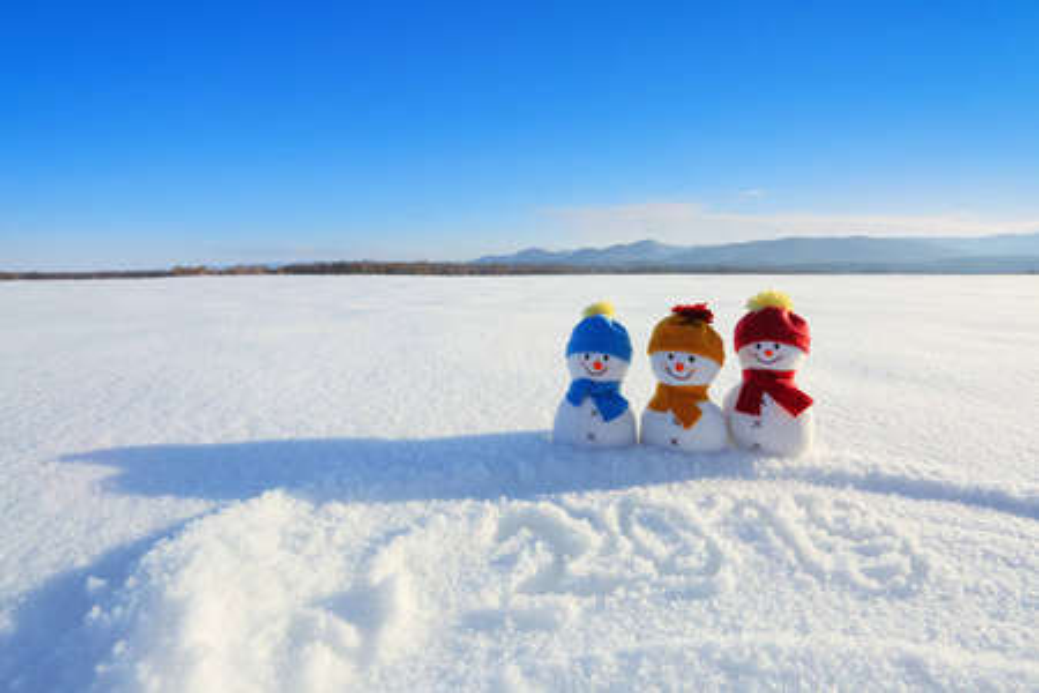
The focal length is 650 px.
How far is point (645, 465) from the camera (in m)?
0.583
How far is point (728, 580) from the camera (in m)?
0.446
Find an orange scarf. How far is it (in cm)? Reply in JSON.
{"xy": [679, 403], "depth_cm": 60.2}
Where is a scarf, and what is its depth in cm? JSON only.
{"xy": [774, 391], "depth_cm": 59.9}
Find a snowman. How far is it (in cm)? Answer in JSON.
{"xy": [770, 379], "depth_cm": 60.7}
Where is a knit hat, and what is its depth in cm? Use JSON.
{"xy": [689, 333], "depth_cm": 59.7}
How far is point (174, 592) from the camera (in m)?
0.403
